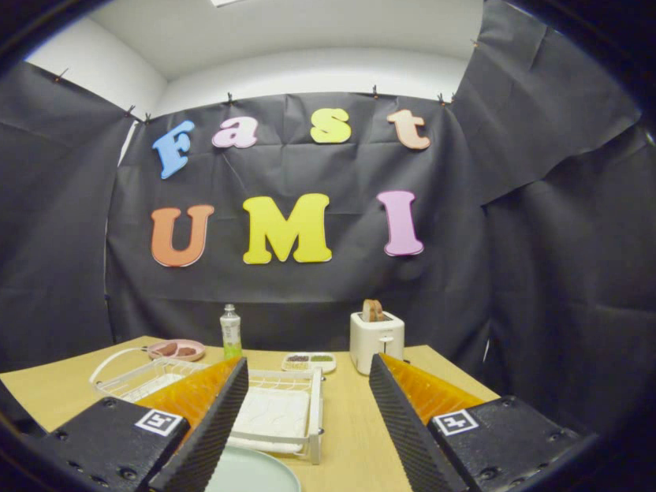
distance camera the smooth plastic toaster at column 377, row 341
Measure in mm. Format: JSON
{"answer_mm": 582}

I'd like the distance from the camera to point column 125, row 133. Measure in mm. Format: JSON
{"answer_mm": 857}

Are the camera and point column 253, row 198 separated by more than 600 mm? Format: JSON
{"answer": true}

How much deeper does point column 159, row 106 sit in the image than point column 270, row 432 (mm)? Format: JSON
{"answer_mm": 753}

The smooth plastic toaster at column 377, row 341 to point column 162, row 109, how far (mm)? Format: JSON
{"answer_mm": 1658}

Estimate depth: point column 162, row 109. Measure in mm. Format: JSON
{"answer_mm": 1013}

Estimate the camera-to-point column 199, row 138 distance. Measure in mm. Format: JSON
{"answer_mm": 957}

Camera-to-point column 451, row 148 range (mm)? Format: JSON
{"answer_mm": 982}

